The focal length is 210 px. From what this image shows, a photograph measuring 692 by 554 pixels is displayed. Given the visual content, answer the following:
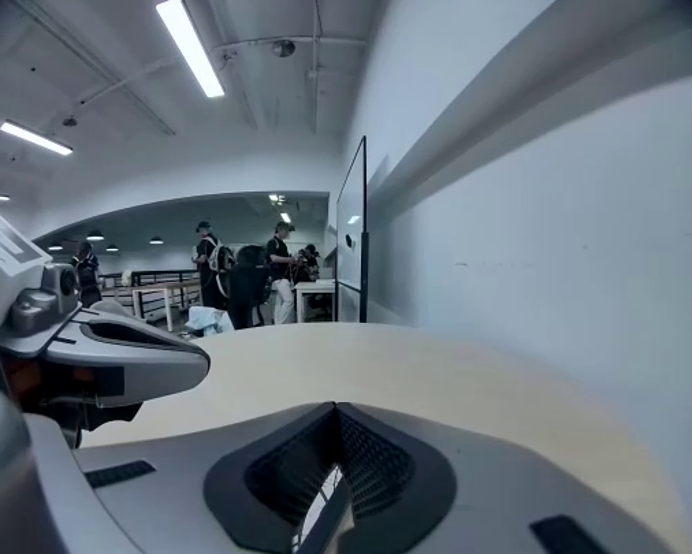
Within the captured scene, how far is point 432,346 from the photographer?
0.55m

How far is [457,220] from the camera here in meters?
0.77

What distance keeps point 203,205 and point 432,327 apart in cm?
533.4

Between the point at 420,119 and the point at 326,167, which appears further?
the point at 326,167

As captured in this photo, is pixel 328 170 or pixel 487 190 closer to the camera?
pixel 487 190

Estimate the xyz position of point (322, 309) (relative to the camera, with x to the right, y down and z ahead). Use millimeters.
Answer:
(-432, 589, 3658)

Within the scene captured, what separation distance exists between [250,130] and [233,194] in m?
1.04

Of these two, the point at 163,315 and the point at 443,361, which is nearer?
the point at 443,361

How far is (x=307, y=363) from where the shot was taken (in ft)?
1.47

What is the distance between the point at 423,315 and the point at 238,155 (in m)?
3.29

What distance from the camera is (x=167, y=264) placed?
13.523 ft

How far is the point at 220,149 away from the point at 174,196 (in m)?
1.01

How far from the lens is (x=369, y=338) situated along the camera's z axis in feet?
2.10

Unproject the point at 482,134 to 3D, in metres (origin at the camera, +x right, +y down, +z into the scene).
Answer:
(0.469, -0.505, 0.577)

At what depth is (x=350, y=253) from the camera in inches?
56.91

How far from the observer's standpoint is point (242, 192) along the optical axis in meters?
2.76

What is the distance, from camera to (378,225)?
1866 mm

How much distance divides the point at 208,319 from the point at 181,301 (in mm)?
3079

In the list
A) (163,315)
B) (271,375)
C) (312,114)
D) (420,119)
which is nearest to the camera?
(271,375)

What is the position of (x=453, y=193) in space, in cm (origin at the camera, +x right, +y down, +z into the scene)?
(44.5, -35.5, 78.7)

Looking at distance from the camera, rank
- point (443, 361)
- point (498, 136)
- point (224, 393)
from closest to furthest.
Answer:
point (224, 393), point (443, 361), point (498, 136)

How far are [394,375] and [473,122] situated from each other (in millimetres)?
836

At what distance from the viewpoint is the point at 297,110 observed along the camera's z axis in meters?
2.51
